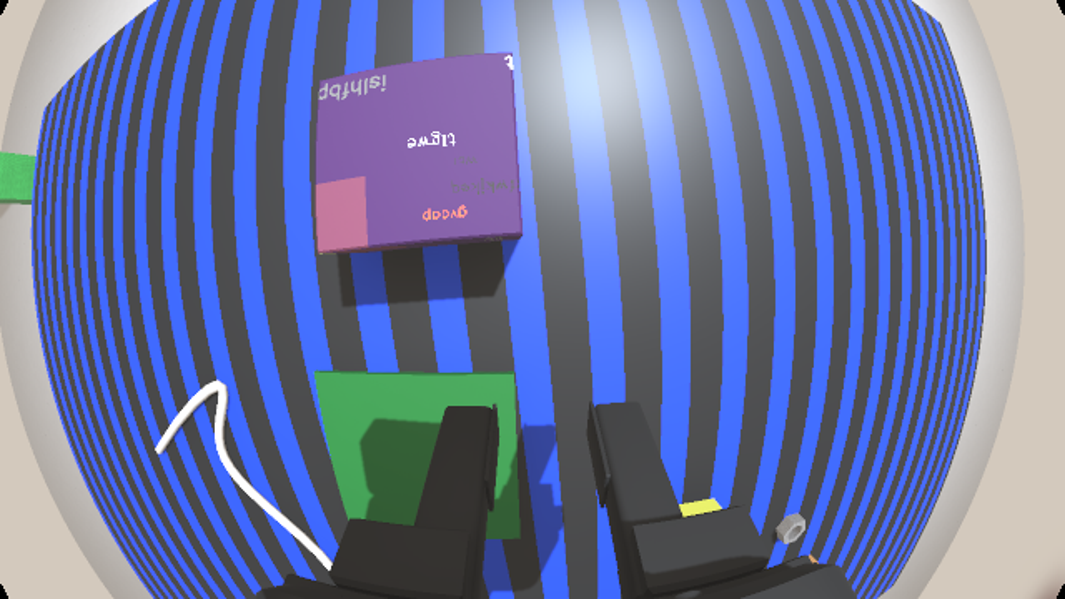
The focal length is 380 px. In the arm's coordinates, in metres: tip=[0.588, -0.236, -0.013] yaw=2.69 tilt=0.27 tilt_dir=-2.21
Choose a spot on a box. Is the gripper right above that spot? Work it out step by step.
Box: at (418, 155)
Going straight down, the gripper lands at: (531, 359)
Offset right in the picture: about -0.035 m
Offset up in the picture: about 0.076 m
Picture right, in the arm's axes = (cos(yaw), sin(yaw)) = (cos(2.69), sin(2.69)) = (-0.900, 0.436)
Picture up, in the arm's axes = (-sin(yaw), cos(yaw)) = (-0.436, -0.900)
Move = offset right * picture right + offset up * picture up = -0.035 * (-0.900, 0.436) + 0.076 * (-0.436, -0.900) = (-0.002, -0.084) m
Target = tip + move = (0.588, -0.236) + (-0.002, -0.084) = (0.586, -0.320) m
Distance to move = sqrt((-0.002)^2 + (-0.084)^2) = 0.084 m
Lined up (within 0.02 m)? 0.084 >= 0.02, so no
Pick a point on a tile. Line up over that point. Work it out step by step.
Tile: at (401, 436)
Going straight down, the gripper lands at: (531, 359)
Offset right in the picture: about -0.060 m
Offset up in the picture: about -0.036 m
Picture right, in the arm's axes = (cos(yaw), sin(yaw)) = (cos(2.69), sin(2.69)) = (-0.900, 0.436)
Picture up, in the arm's axes = (-sin(yaw), cos(yaw)) = (-0.436, -0.900)
Move = offset right * picture right + offset up * picture up = -0.060 * (-0.900, 0.436) + (-0.036) * (-0.436, -0.900) = (0.070, 0.006) m
Target = tip + move = (0.588, -0.236) + (0.070, 0.006) = (0.658, -0.230) m
Distance to move = sqrt(0.070^2 + 0.006^2) = 0.070 m
Already lined up (within 0.02 m)? 0.070 >= 0.02, so no
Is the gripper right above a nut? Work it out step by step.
Nut: at (787, 526)
Going straight down, the gripper lands at: (531, 359)
Offset right in the picture: about 0.169 m
Offset up in the picture: about -0.131 m
Picture right, in the arm's axes = (cos(yaw), sin(yaw)) = (cos(2.69), sin(2.69)) = (-0.900, 0.436)
Picture up, in the arm's axes = (-sin(yaw), cos(yaw)) = (-0.436, -0.900)
Move = offset right * picture right + offset up * picture up = 0.169 * (-0.900, 0.436) + (-0.131) * (-0.436, -0.900) = (-0.095, 0.192) m
Target = tip + move = (0.588, -0.236) + (-0.095, 0.192) = (0.493, -0.044) m
Distance to move = sqrt((-0.095)^2 + 0.192^2) = 0.214 m
Lined up (within 0.02 m)? 0.214 >= 0.02, so no
